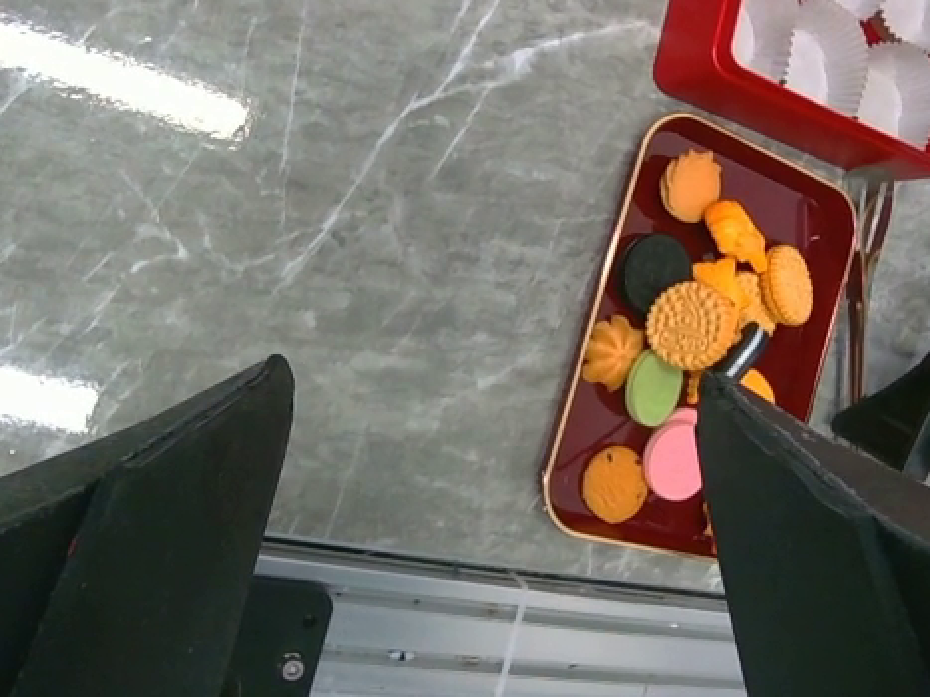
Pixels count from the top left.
The axial distance from the jaws to the cookies at (694, 323) is 17.0 cm.
Relative to my fingers, the cookies at (694, 323) is on my right.
